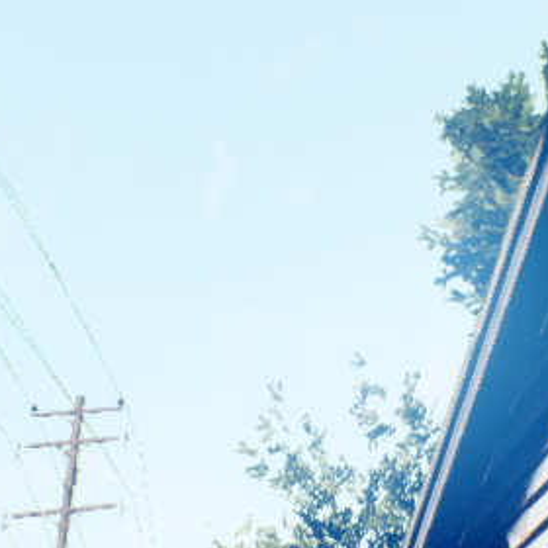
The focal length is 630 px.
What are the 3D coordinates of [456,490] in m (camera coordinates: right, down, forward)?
(1.87, 2.20, 5.94)

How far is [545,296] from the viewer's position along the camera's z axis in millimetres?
5184

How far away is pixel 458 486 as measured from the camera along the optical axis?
5920 millimetres

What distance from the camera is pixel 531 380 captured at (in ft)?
17.6

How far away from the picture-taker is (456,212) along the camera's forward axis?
58.7 feet

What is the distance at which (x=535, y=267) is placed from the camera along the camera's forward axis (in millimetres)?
5056

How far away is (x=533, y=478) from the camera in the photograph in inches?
202

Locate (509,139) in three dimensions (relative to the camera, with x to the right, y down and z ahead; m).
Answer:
(6.42, -3.52, 16.63)

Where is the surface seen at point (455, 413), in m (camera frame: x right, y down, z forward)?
(1.70, 1.32, 5.55)

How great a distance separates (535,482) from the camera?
16.8ft

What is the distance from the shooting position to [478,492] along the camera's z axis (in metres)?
5.99

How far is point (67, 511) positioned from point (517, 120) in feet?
48.7

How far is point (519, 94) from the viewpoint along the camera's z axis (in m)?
17.0
